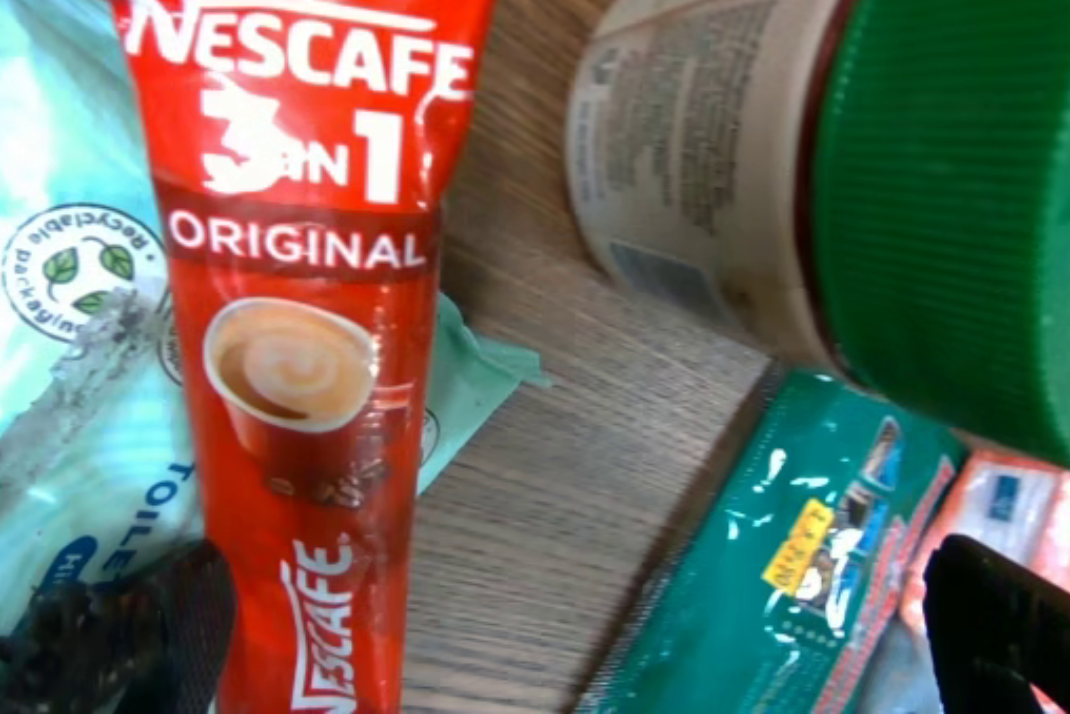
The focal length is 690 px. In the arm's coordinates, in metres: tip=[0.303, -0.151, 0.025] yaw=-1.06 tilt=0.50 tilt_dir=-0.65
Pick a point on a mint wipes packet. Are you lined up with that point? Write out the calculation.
Mint wipes packet: pixel (57, 154)
Where the gripper would land: (472, 457)
Offset right in the image ≈ -0.056 m
Offset up in the image ≈ 0.056 m
Image right, in the arm's axes = (cos(yaw), sin(yaw)) = (cos(-1.06), sin(-1.06)) = (0.489, -0.872)
Image up, in the arm's axes = (-sin(yaw), cos(yaw)) = (0.872, 0.489)
Move = offset right × image right + offset up × image up = -0.056 × (0.489, -0.872) + 0.056 × (0.872, 0.489) = (0.021, 0.076) m
New position = tip + move = (0.303, -0.151) + (0.021, 0.076) = (0.324, -0.075) m
Length of the move = √(0.021² + 0.076²) = 0.079 m
Lined up (within 0.02 m)? 0.079 ≥ 0.02, so no
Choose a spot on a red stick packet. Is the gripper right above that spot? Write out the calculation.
Red stick packet: pixel (302, 53)
Where the gripper would land: (472, 457)
Offset right in the image ≈ -0.030 m
Offset up in the image ≈ 0.066 m
Image right, in the arm's axes = (cos(yaw), sin(yaw)) = (cos(-1.06), sin(-1.06)) = (0.489, -0.872)
Image up, in the arm's axes = (-sin(yaw), cos(yaw)) = (0.872, 0.489)
Move = offset right × image right + offset up × image up = -0.030 × (0.489, -0.872) + 0.066 × (0.872, 0.489) = (0.043, 0.058) m
New position = tip + move = (0.303, -0.151) + (0.043, 0.058) = (0.346, -0.093) m
Length of the move = √(0.043² + 0.058²) = 0.072 m
Lined up (within 0.02 m)? 0.072 ≥ 0.02, so no
